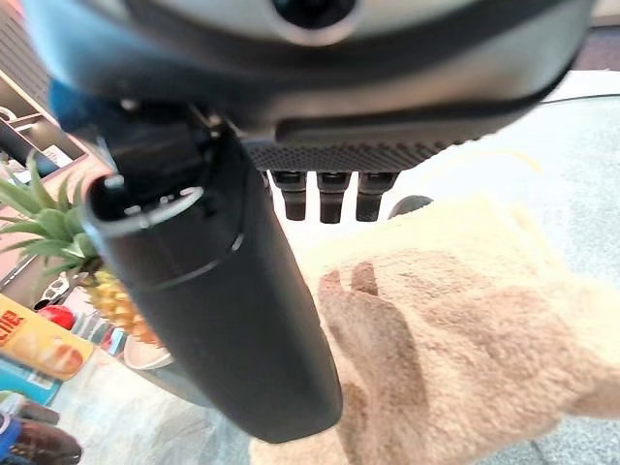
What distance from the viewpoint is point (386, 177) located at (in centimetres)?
11.6

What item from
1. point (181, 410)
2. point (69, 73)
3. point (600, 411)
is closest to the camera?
point (69, 73)

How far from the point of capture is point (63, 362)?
473 mm

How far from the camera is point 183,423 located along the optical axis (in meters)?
0.292

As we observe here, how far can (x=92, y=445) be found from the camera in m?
0.335

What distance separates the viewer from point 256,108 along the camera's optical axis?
5.1 centimetres

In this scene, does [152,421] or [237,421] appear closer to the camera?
[237,421]

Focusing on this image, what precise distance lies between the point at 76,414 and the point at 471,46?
0.563m

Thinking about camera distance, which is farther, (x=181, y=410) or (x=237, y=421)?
(x=181, y=410)

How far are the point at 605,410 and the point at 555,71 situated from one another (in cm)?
12.2

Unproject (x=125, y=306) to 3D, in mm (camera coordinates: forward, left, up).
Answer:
(262, 161, -57)

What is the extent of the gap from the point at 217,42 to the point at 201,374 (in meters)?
0.064

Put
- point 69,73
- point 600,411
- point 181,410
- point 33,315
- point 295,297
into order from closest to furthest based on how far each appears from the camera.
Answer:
point 69,73, point 295,297, point 600,411, point 181,410, point 33,315

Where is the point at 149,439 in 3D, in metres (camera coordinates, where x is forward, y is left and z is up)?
(0.301, 0.161, -0.201)

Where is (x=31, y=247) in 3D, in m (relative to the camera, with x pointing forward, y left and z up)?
(0.250, 0.234, -0.005)

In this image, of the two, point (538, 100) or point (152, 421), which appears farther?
point (152, 421)

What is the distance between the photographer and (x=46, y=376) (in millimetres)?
472

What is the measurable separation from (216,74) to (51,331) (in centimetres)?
60.3

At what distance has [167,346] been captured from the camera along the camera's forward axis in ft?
0.211

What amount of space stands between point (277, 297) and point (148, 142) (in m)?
0.038

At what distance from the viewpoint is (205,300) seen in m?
0.058

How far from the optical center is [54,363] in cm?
46.6
